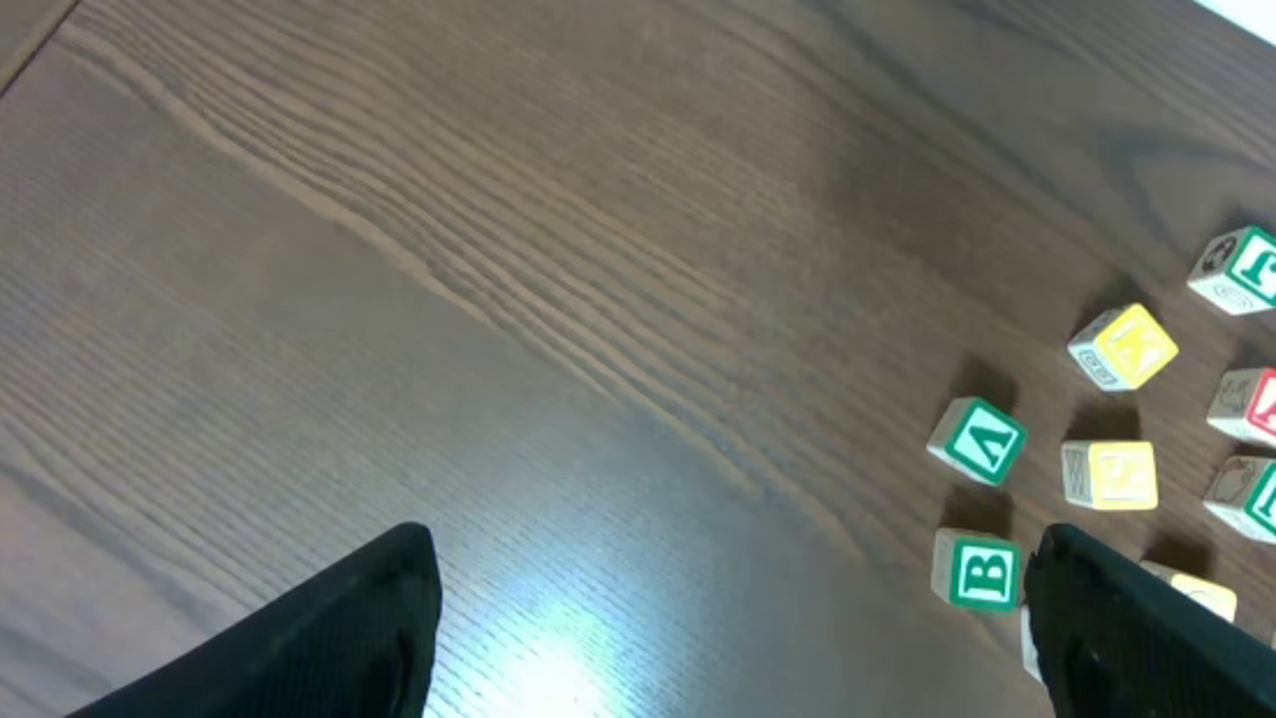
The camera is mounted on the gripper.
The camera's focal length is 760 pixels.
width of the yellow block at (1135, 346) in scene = 3 cm.
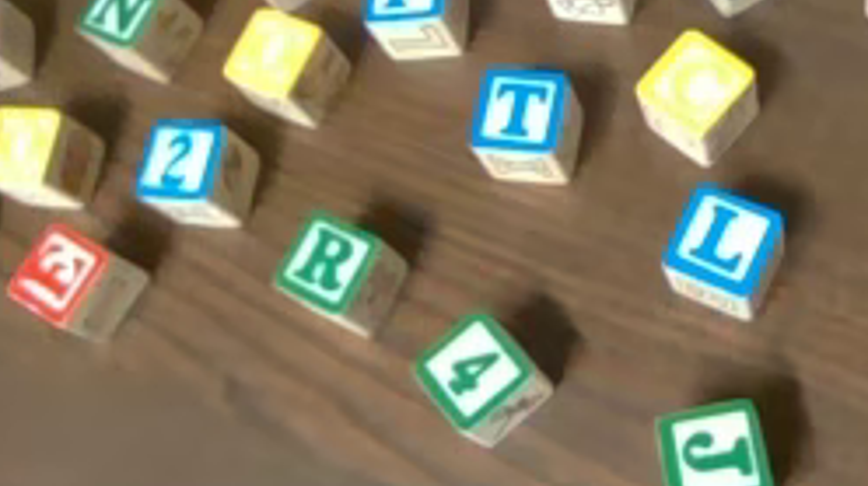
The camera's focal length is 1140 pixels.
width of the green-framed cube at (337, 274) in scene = 4 cm.
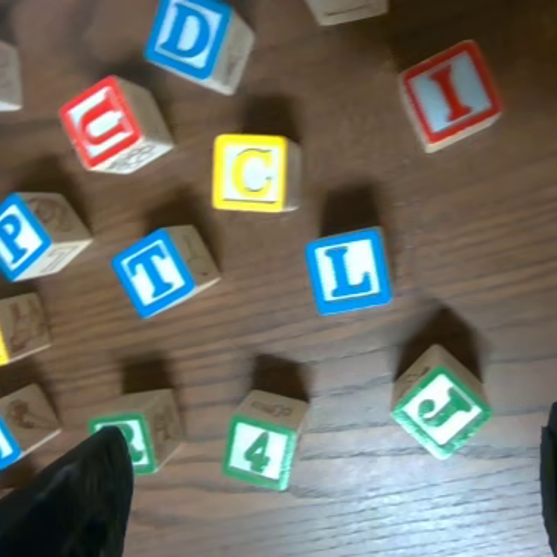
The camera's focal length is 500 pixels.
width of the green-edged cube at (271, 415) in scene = 3 cm.
